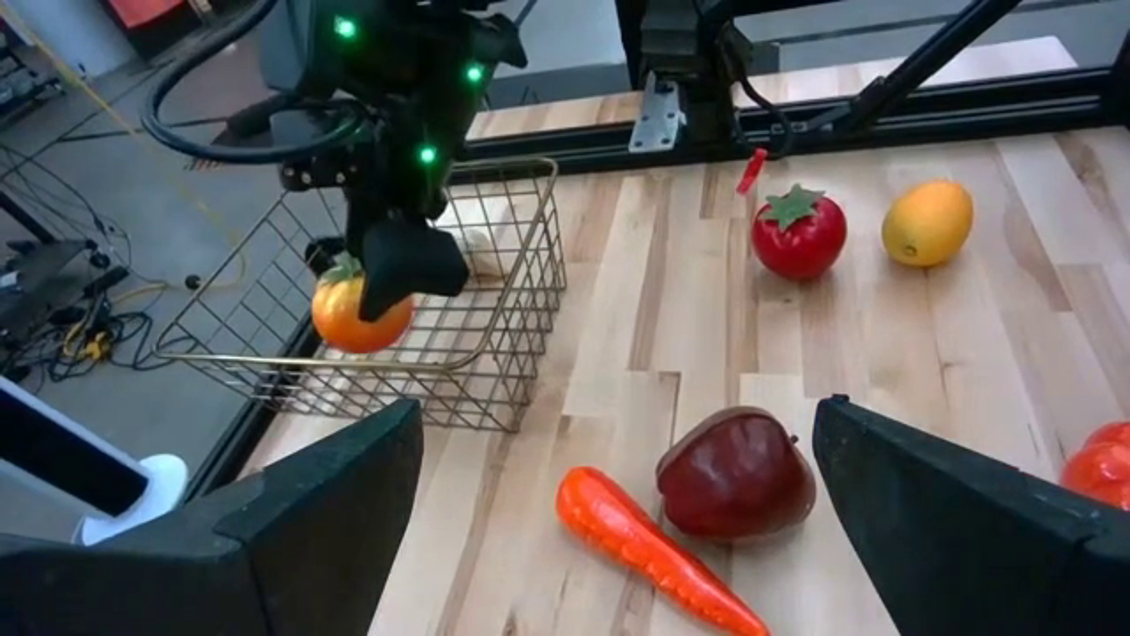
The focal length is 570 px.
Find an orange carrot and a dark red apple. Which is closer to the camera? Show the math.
Orange carrot: at (602, 514), depth: about 34.1 cm
Dark red apple: at (731, 474), depth: about 30.6 cm
Depths: 30.6 < 34.1
Answer: dark red apple
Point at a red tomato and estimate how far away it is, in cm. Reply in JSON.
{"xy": [1097, 469], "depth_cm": 28.1}
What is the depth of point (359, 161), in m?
0.355
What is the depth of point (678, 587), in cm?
31.4
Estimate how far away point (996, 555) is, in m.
0.066
